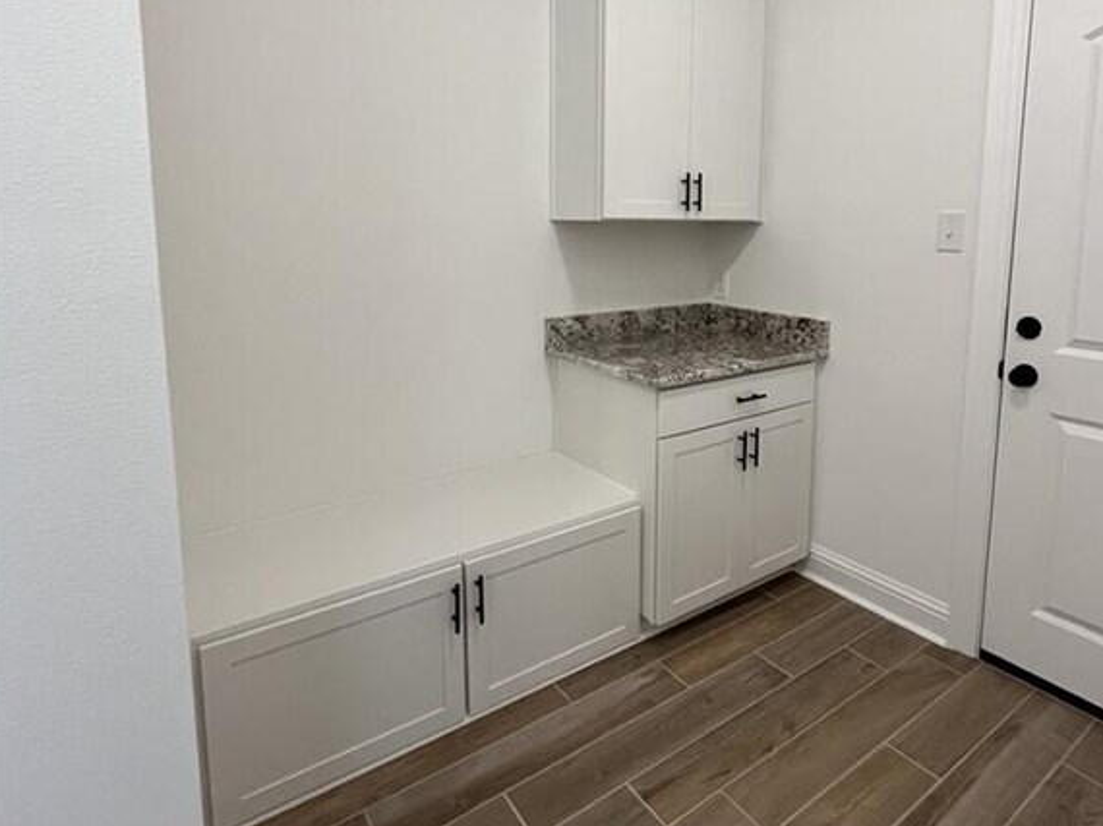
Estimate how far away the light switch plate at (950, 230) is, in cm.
231.2
